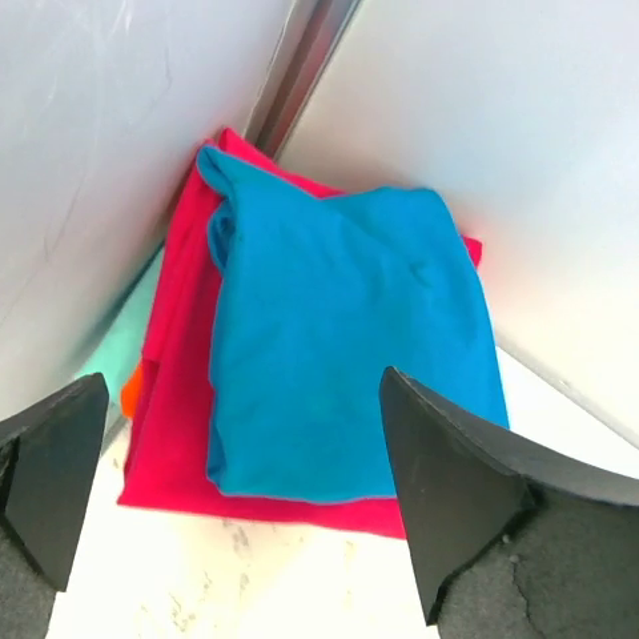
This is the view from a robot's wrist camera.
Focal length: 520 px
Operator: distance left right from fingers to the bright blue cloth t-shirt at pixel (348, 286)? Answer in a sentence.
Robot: Relative to the jaws, the side-to-side position of the bright blue cloth t-shirt at pixel (348, 286) is 63 mm to the right.
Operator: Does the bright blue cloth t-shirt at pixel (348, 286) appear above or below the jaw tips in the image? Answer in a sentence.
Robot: The bright blue cloth t-shirt at pixel (348, 286) appears above the jaw tips in the image.
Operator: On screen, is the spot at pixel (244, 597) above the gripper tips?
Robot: No.
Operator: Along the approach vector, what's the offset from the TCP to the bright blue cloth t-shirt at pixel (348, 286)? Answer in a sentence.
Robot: The axial distance from the jaws to the bright blue cloth t-shirt at pixel (348, 286) is 136 mm.
